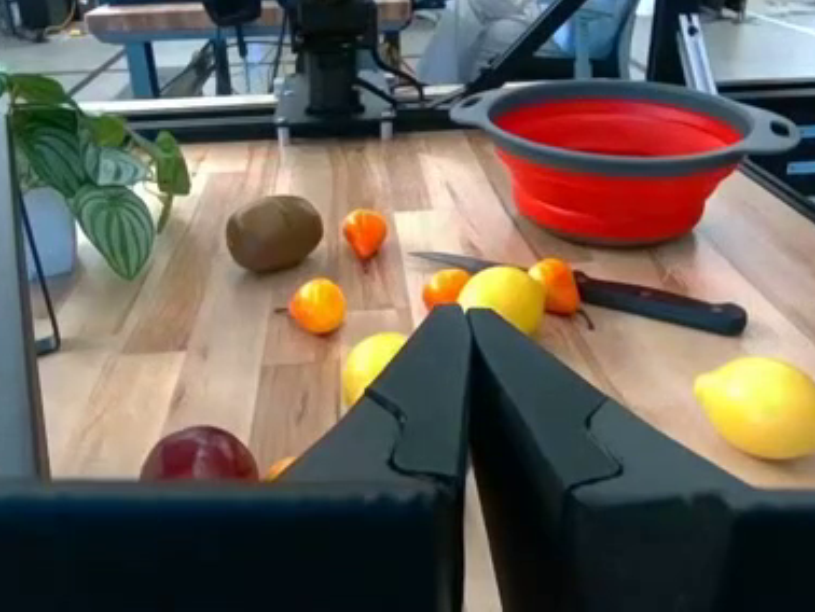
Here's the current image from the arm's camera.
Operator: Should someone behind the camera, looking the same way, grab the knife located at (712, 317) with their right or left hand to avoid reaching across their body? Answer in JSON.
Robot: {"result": "right"}
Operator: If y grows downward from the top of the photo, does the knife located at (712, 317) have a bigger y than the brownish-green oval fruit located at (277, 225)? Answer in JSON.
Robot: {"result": "yes"}
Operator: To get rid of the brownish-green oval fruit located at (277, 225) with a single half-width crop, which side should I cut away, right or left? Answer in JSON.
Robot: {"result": "left"}
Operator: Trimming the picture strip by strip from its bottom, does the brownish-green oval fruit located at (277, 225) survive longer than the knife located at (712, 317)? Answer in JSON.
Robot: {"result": "yes"}
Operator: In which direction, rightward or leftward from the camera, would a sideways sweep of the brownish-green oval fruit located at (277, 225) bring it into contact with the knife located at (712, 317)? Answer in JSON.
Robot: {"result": "rightward"}
